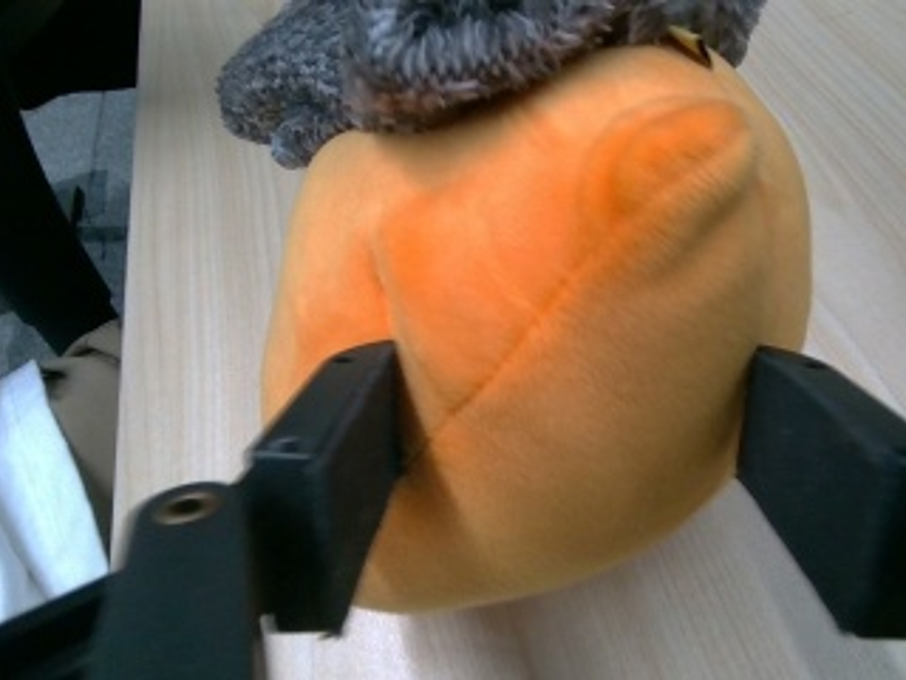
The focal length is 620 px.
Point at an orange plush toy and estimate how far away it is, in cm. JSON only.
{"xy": [562, 239], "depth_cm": 9.6}
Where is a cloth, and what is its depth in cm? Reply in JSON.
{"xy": [7, 548], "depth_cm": 23.9}
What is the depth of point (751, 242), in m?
0.084
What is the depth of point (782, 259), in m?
0.094
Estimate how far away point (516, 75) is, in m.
0.104
